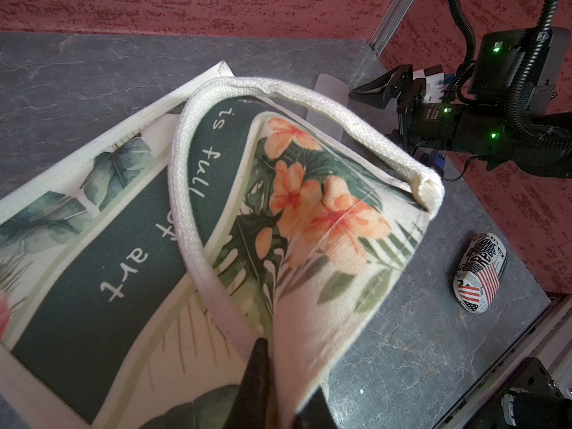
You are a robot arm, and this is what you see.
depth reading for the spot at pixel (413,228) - 95 millimetres
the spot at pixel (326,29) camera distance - 618 millimetres
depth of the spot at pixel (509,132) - 269 millimetres
